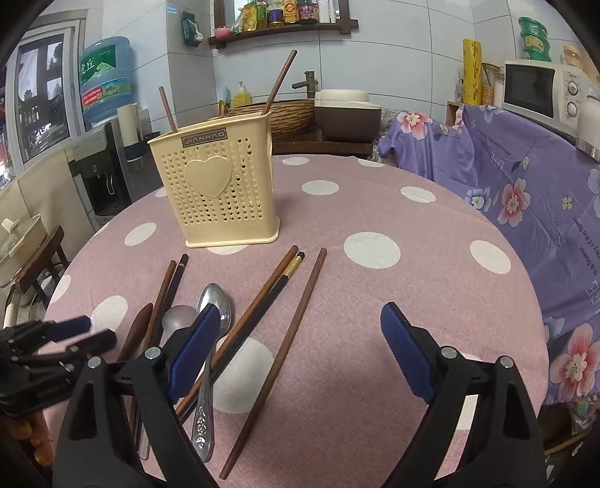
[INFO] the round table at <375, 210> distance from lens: 13.6 in
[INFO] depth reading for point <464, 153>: 25.9 in
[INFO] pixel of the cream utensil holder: <217, 187>
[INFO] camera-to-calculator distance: Not visible
